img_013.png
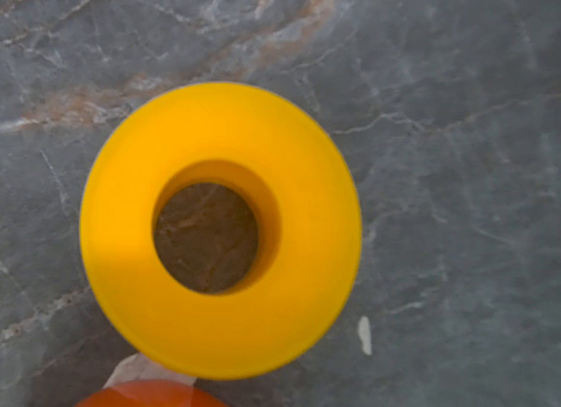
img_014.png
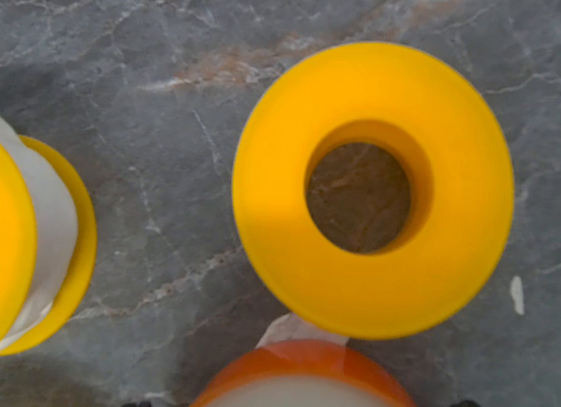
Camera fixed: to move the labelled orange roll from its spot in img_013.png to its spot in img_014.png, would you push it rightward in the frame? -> yes
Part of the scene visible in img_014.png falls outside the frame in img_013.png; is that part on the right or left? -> left
